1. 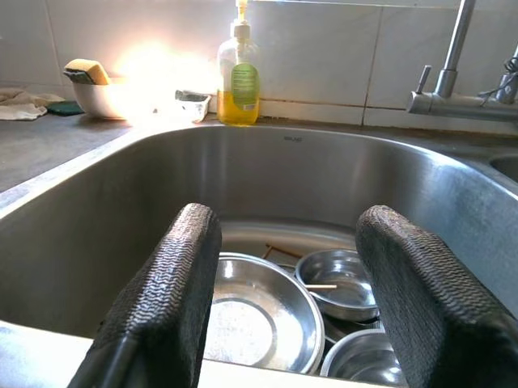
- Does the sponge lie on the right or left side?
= left
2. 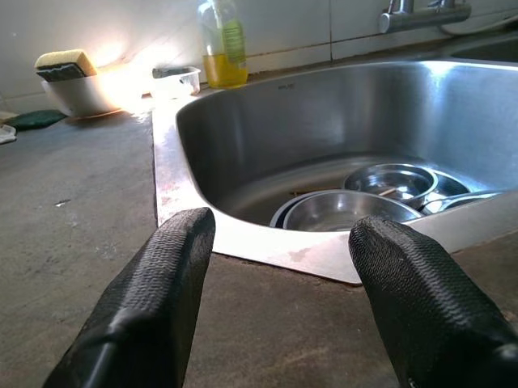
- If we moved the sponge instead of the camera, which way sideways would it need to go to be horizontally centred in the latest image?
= right
